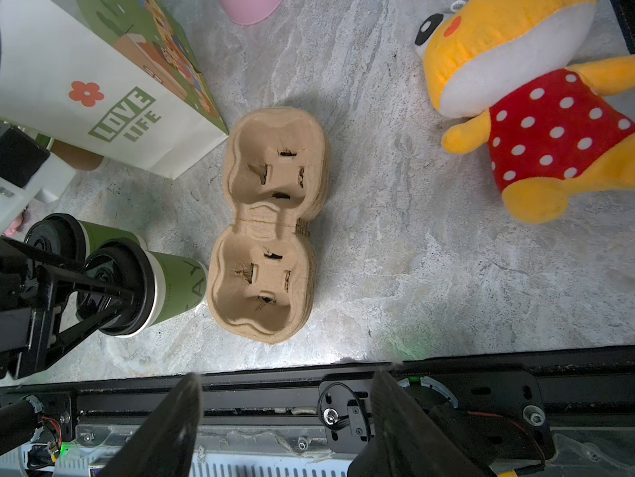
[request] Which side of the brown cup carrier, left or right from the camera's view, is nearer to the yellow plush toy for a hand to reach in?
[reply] Right.
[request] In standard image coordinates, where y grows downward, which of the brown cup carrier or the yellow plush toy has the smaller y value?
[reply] The yellow plush toy.
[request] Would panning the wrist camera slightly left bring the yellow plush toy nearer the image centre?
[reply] No.
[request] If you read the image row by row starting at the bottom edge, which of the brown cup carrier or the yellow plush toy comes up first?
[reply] The brown cup carrier.
